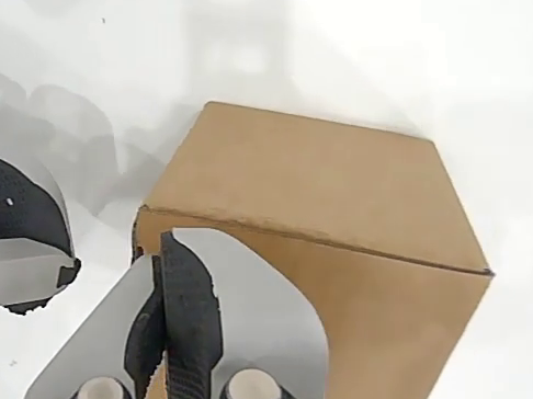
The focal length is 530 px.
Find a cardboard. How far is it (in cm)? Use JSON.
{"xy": [362, 215], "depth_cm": 12.9}
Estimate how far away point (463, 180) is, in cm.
18.7
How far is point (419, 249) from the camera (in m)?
0.122
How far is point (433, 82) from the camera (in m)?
0.171
